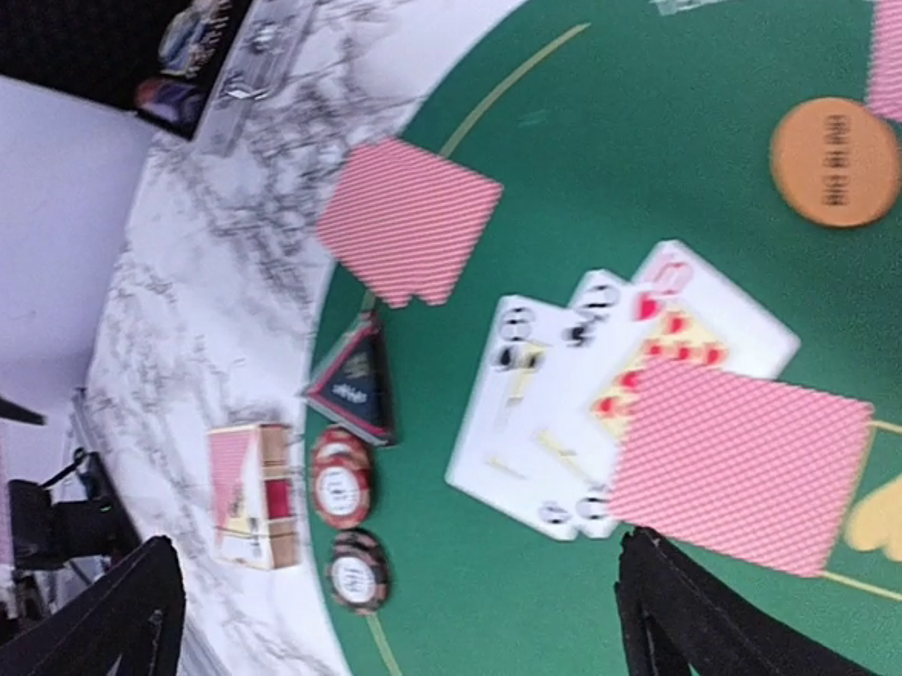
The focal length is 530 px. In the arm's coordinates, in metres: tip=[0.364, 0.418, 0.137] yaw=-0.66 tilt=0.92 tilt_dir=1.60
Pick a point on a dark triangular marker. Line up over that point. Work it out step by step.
Dark triangular marker: pixel (346, 391)
Spot straight below the gripper: (606, 486)
Error right in the image ≈ -0.133 m
Error up in the image ≈ 0.045 m
Image right, in the arm's axes = (cos(yaw), sin(yaw)) = (cos(-0.66), sin(-0.66)) = (0.790, -0.613)
Image up, in the arm's axes = (-sin(yaw), cos(yaw)) = (0.613, 0.790)
Move = error right × image right + error up × image up = -0.133 × (0.790, -0.613) + 0.045 × (0.613, 0.790) = (-0.077, 0.117) m
New position = tip + move = (0.364, 0.418) + (-0.077, 0.117) = (0.287, 0.535) m
Length of the move = √((-0.077)² + 0.117²) = 0.140 m
Already lined up (within 0.02 m)? 0.140 ≥ 0.02, so no
